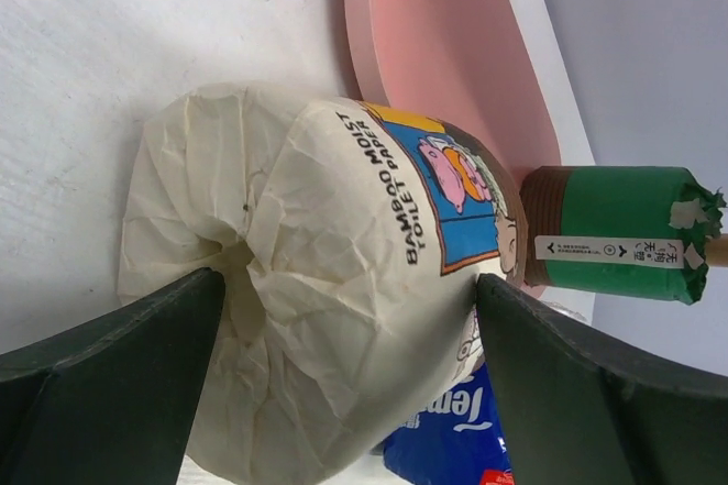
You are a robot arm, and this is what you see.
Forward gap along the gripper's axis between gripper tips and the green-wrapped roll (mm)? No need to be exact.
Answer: 140
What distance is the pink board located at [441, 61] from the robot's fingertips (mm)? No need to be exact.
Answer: 181
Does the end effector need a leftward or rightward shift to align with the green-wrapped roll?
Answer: right
